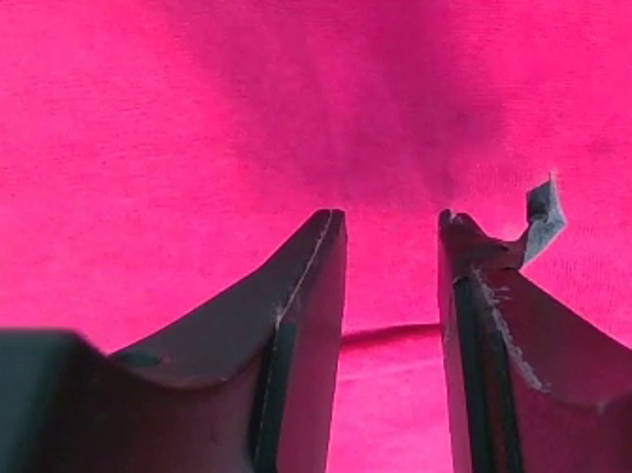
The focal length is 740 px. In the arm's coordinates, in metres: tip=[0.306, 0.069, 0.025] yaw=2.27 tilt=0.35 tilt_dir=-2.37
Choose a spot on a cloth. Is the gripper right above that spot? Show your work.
Cloth: pixel (74, 108)
Where the gripper would land: (389, 228)
Error right in the image ≈ -0.064 m
Error up in the image ≈ 0.021 m
Image right, in the arm's axes = (cos(yaw), sin(yaw)) = (cos(2.27), sin(2.27)) = (-0.644, 0.765)
Image up, in the arm's axes = (-sin(yaw), cos(yaw)) = (-0.765, -0.644)
Move = error right × image right + error up × image up = -0.064 × (-0.644, 0.765) + 0.021 × (-0.765, -0.644) = (0.025, -0.062) m
Goal = tip + move = (0.306, 0.069) + (0.025, -0.062) = (0.331, 0.007) m
Distance to move = √(0.025² + (-0.062)²) = 0.067 m
Lined up (within 0.02 m)? 0.067 ≥ 0.02, so no
